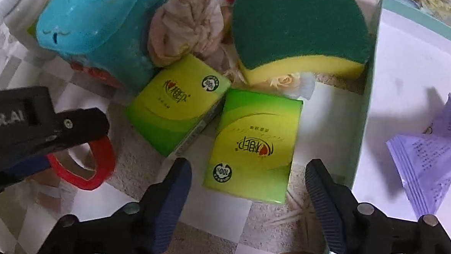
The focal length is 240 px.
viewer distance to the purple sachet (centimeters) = 10.7
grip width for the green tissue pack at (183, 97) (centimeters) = 6.2
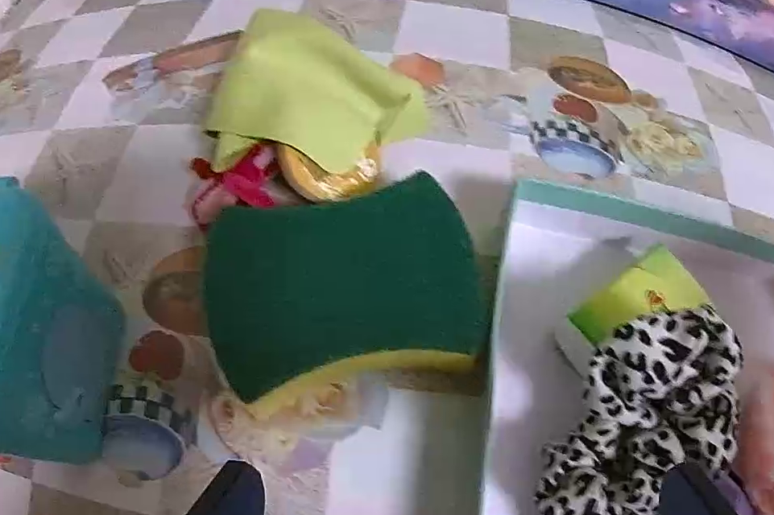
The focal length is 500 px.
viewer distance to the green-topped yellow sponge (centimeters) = 16.5
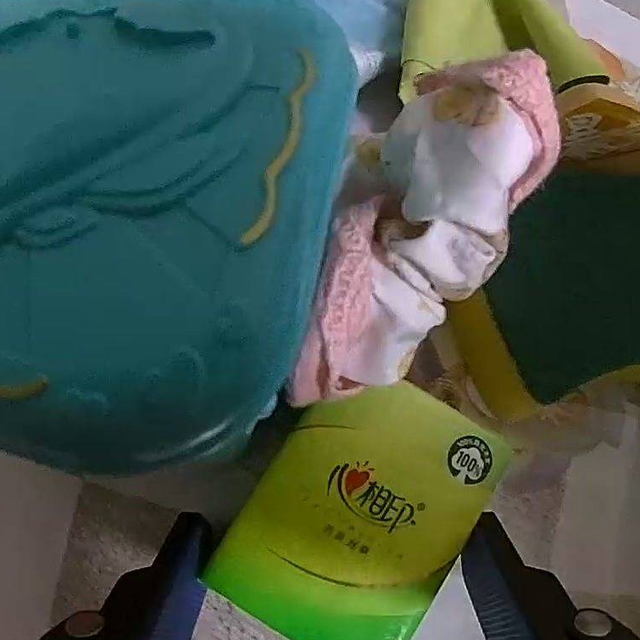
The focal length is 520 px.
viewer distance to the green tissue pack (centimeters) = 10.7
